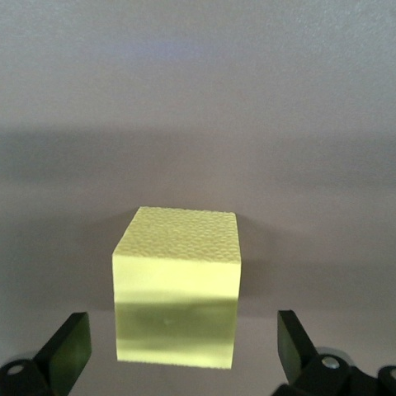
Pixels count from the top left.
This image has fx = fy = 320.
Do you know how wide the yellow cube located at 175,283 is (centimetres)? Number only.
5.4
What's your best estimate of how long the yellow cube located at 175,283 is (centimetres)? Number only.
8.0
